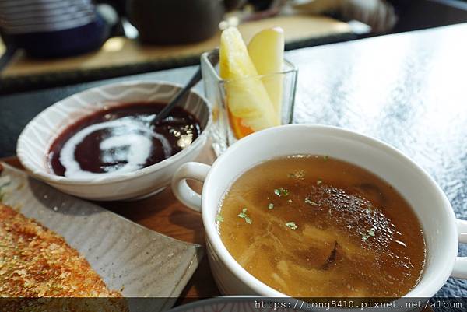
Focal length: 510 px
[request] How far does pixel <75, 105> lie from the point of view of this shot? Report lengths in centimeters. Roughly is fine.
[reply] Maybe 37 cm.
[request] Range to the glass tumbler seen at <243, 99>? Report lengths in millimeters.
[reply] That's 326 mm.
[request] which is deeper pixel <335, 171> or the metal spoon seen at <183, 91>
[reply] It's the metal spoon seen at <183, 91>.
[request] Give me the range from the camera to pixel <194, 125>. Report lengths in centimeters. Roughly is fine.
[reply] Around 35 cm.
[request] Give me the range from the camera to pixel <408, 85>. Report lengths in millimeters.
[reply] Pixel <408, 85> sits about 468 mm away.
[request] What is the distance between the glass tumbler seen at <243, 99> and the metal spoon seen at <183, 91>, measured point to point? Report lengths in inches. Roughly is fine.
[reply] Roughly 2 in in a straight line.
